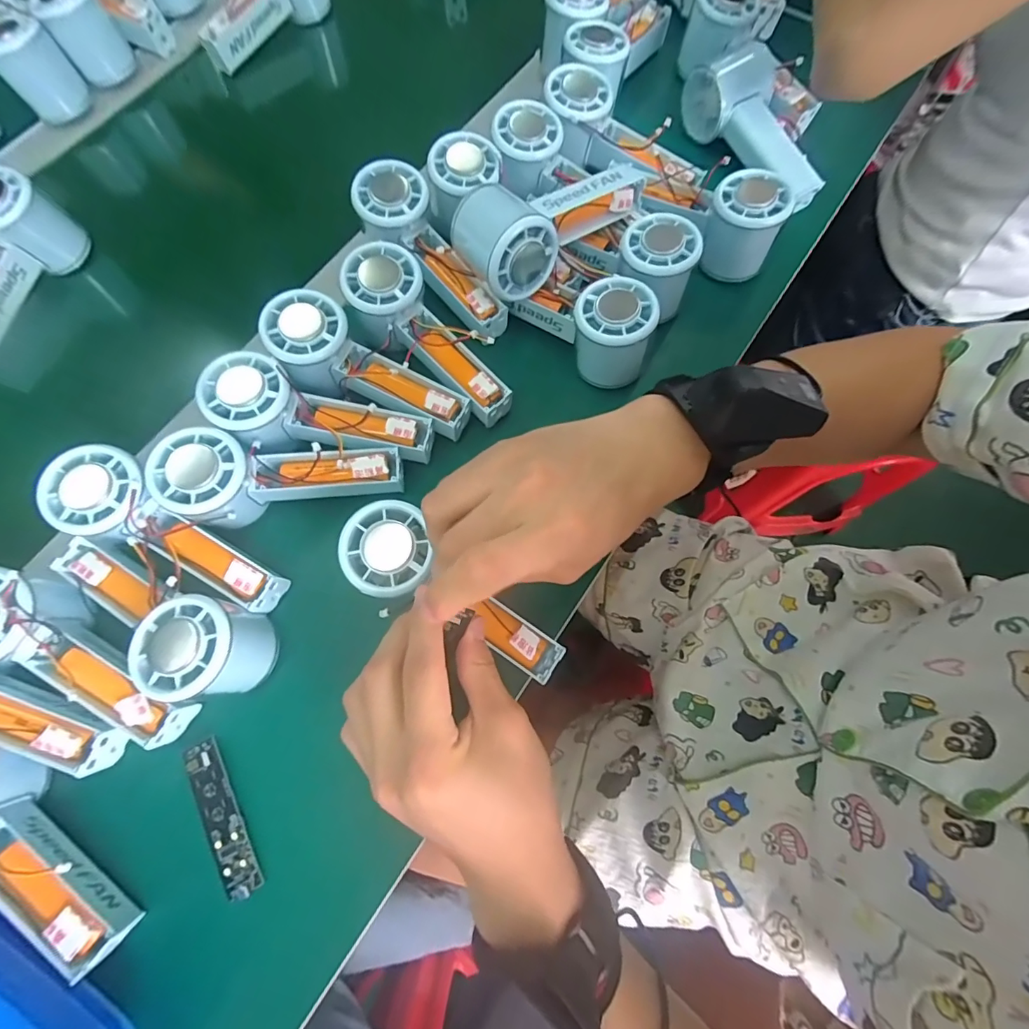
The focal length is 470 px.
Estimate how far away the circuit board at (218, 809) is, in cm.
28.7
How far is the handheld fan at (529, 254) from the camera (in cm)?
35.2
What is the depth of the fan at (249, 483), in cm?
32.4
